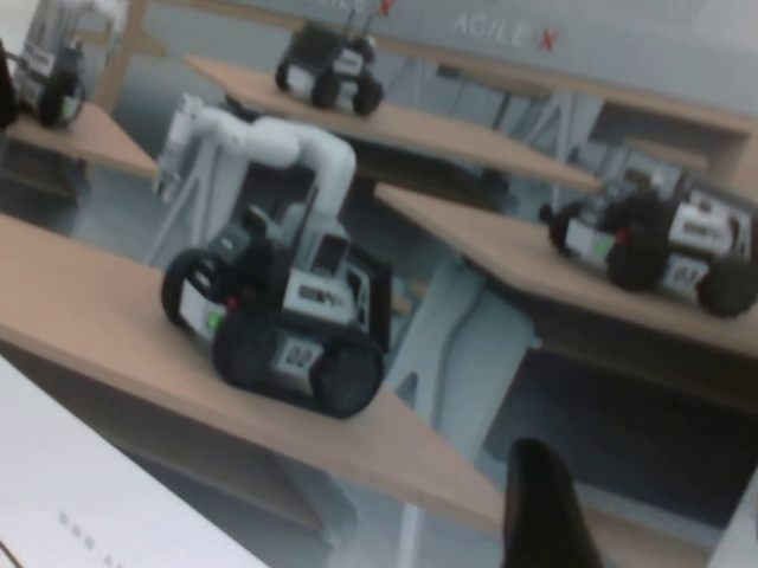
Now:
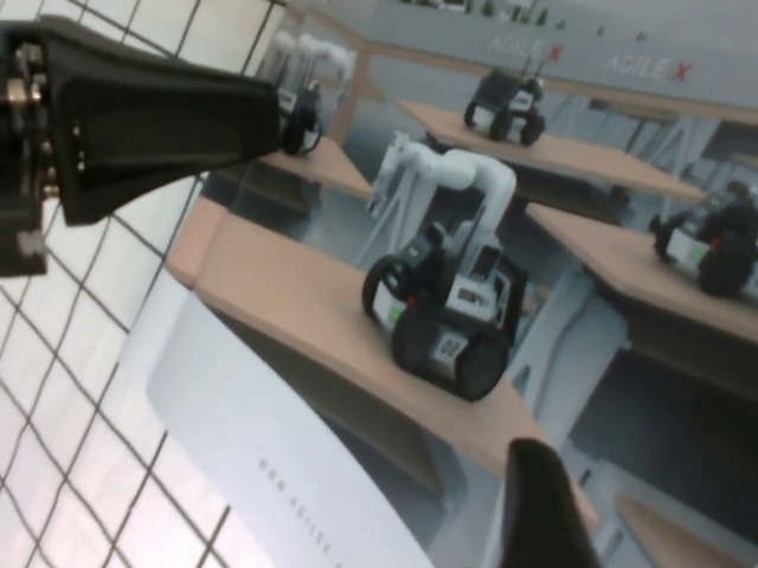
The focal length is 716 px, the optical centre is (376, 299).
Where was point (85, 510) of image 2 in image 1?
out of view
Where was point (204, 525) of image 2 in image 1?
out of view
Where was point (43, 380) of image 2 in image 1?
out of view
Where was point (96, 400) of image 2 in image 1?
out of view
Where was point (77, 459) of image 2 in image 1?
out of view
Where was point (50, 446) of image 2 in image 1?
out of view
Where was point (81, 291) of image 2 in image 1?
out of view
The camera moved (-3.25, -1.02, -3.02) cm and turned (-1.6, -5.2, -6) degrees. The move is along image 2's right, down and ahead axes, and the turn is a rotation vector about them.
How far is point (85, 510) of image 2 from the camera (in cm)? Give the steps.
In image 1: out of view, so can't triangulate
Depth by eye ≈ 33.6 cm
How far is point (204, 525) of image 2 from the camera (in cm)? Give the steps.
In image 1: out of view, so can't triangulate
Depth by eye ≈ 28.8 cm
